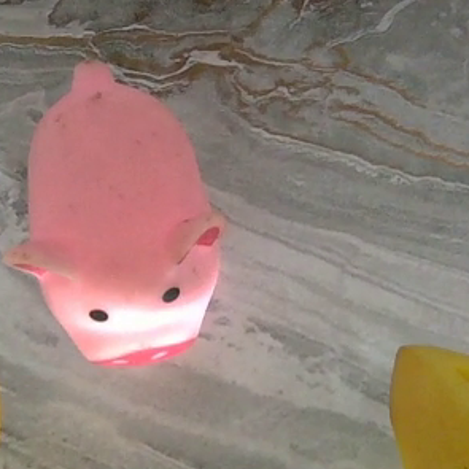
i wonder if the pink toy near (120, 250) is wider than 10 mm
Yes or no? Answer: yes
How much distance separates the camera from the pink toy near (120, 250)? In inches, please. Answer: 3.6 in from the camera.
